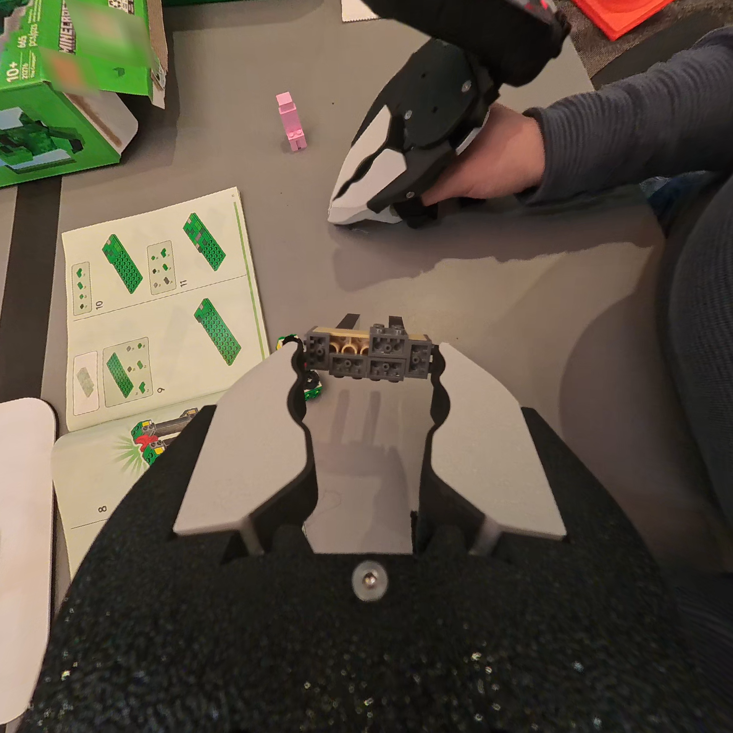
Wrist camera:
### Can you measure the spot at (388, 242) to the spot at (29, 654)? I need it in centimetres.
roughly 41.5 centimetres

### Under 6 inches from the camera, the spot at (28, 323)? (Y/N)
N

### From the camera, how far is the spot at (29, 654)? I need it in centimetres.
roughly 21.7 centimetres

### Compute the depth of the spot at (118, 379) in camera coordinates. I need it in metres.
roughly 0.264 metres

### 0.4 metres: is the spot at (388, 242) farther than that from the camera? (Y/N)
N

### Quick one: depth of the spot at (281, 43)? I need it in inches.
roughly 13.9 inches

